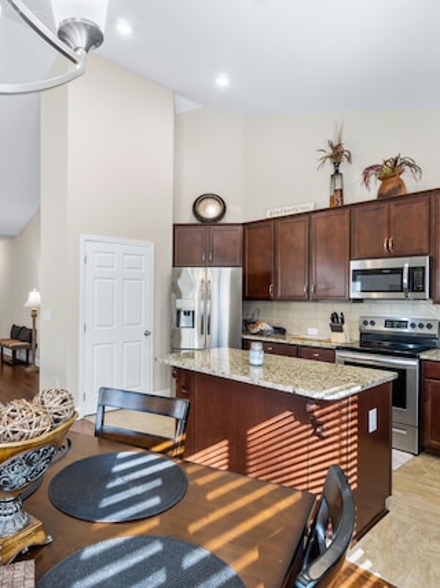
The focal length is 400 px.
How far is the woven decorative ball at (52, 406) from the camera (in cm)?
99.1
